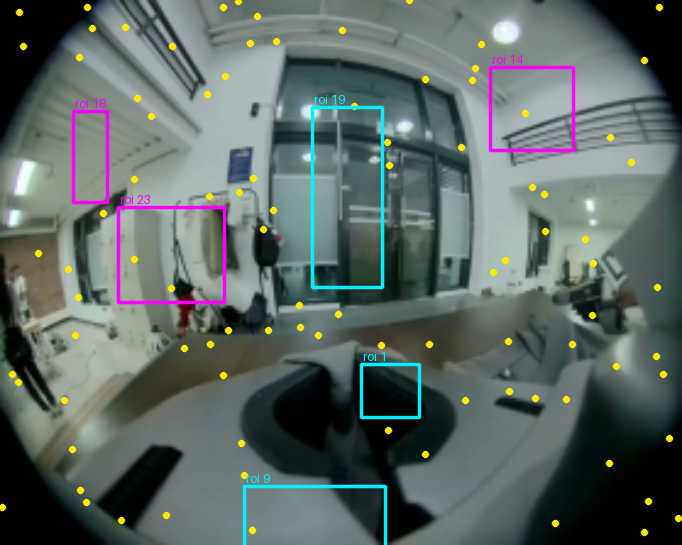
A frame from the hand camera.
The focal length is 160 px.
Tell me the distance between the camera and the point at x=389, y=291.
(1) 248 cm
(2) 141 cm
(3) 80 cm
(1)
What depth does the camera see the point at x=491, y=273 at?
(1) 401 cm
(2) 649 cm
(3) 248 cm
(3)
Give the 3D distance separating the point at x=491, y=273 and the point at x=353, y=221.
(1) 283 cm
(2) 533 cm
(1)
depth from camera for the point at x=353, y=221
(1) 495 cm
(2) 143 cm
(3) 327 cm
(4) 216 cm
(4)
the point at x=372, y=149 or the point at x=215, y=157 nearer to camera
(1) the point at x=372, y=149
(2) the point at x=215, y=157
(2)
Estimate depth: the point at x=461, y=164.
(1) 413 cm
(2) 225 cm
(2)
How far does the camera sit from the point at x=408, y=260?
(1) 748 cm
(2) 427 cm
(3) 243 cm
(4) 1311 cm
(3)
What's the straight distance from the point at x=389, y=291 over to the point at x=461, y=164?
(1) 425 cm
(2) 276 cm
(2)
